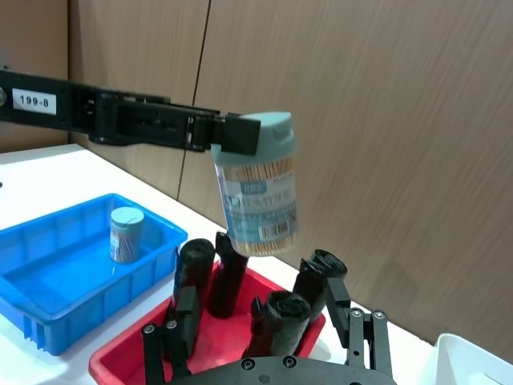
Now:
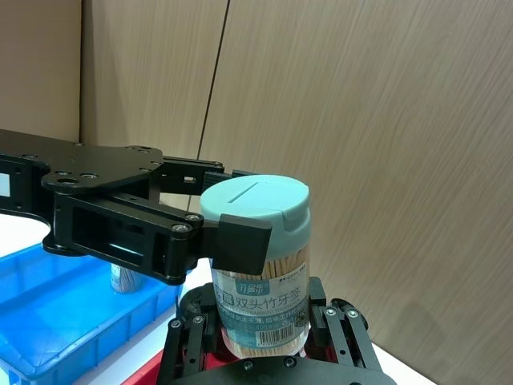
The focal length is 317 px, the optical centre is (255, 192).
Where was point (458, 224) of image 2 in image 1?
[426, 184]
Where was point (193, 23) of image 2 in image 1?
[179, 10]
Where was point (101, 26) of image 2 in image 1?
[88, 15]
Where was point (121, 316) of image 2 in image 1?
[124, 275]
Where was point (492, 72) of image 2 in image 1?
[448, 45]
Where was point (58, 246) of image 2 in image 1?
[102, 139]
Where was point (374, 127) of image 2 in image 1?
[349, 101]
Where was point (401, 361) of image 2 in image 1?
hidden
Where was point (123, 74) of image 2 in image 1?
[111, 62]
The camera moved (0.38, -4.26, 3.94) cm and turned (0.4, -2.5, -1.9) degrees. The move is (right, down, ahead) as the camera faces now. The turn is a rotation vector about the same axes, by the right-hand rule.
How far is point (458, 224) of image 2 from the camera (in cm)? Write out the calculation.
Match in image 1: (426, 184)
Lens distortion: small
Corrected for the turn = (426, 184) rotated by (-0.4, 2.5, 1.9) degrees = (444, 192)
Shift in y = 192 - 224 = -32 px
Pixels from centre = 192 - 192 = 0 px
Depth = (focal length * move down - pixels from centre * move ahead) / shift = (317 * (-4.26) - 0 * 3.94) / (-32) = (-1350.42 - 0) / (-32) = -1350.42 / (-32) = 42.2 cm
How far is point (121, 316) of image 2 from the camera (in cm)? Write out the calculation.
Match in image 1: (124, 275)
Lens distortion: small
Corrected for the turn = (124, 275) rotated by (-0.4, 2.5, 1.9) degrees = (137, 272)
Shift in y = 272 - 316 = -44 px
Pixels from centre = 272 - 192 = 80 px
Depth = (focal length * move down - pixels from centre * move ahead) / shift = (317 * (-4.26) - 80 * 3.94) / (-44) = (-1350.42 - 315.2) / (-44) = -1665.62 / (-44) = 37.9 cm
